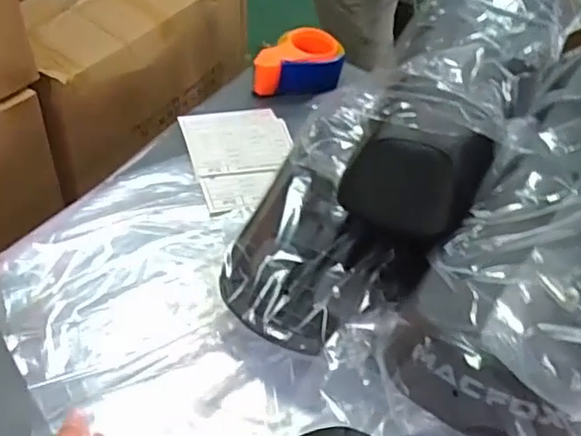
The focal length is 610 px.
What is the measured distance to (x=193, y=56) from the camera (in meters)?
1.62

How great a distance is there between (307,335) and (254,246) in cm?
11.1

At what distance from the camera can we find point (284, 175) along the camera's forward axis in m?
0.67

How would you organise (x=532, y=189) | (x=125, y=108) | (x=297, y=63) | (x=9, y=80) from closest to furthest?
(x=532, y=189), (x=297, y=63), (x=9, y=80), (x=125, y=108)

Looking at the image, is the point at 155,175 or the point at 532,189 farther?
the point at 155,175

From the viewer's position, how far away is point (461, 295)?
47.0 centimetres

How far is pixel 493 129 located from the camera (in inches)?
21.95

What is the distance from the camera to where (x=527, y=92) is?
0.71 metres

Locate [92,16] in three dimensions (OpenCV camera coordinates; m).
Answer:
(-0.471, -0.480, 1.438)

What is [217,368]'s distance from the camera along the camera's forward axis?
0.61m

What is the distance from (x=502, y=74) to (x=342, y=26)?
681mm

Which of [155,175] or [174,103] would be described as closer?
[155,175]

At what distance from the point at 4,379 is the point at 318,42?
2.103ft

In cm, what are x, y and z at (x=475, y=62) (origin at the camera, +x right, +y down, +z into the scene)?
(20.2, -16.9, 66.1)

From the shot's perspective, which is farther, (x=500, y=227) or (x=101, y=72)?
(x=101, y=72)

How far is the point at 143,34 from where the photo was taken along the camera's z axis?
1435mm

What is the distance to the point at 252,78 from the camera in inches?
36.08

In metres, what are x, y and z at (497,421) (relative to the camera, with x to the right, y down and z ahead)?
(0.143, 0.141, 0.418)

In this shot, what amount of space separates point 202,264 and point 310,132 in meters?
0.19

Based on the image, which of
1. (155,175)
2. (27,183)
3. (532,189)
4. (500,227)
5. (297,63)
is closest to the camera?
(500,227)

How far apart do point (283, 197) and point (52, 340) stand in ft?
0.92

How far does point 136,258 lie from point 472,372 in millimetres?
399

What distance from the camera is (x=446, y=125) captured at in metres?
0.56
